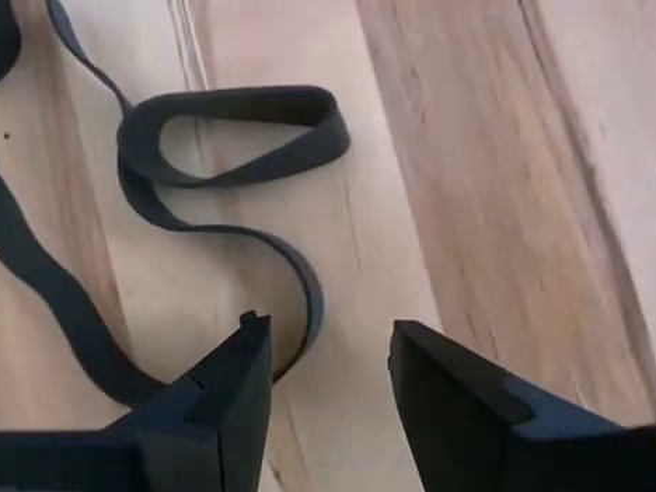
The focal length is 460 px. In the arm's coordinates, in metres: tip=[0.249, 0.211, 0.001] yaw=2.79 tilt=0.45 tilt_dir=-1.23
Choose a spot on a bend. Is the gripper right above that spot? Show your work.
Bend: pixel (314, 311)
Spot straight below the gripper: (346, 323)
Error right in the image ≈ -0.007 m
Error up in the image ≈ 0.003 m
Image right, in the arm's axes = (cos(yaw), sin(yaw)) = (cos(2.79), sin(2.79)) = (-0.939, 0.344)
Image up, in the arm's axes = (-sin(yaw), cos(yaw)) = (-0.344, -0.939)
Move = error right × image right + error up × image up = -0.007 × (-0.939, 0.344) + 0.003 × (-0.344, -0.939) = (0.006, -0.005) m
Target = tip + move = (0.249, 0.211) + (0.006, -0.005) = (0.255, 0.206) m
Distance to move = √(0.006² + (-0.005)²) = 0.008 m
Lined up (within 0.02 m)? 0.008 < 0.02, so yes
